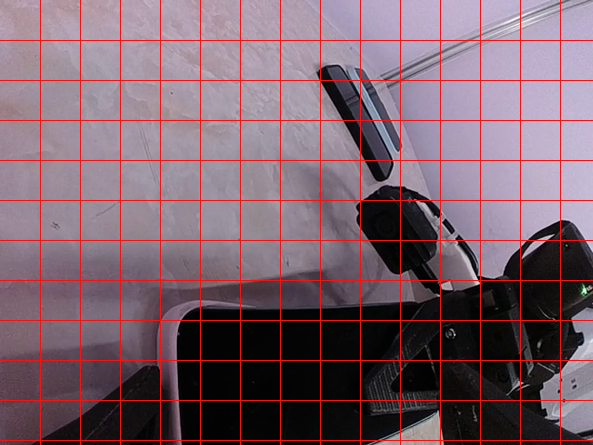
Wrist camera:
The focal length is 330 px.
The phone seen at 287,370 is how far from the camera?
0.122 m
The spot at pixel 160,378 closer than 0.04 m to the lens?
no
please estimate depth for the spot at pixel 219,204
0.159 m
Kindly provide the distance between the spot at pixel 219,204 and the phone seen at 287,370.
0.085 m
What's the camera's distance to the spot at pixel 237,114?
0.196 m
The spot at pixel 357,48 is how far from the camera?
0.644 m
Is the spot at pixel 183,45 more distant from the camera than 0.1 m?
yes
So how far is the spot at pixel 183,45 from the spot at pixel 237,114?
0.057 m
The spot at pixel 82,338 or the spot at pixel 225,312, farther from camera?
the spot at pixel 225,312
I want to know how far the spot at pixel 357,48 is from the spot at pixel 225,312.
0.690 m
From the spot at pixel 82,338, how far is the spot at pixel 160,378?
0.029 m
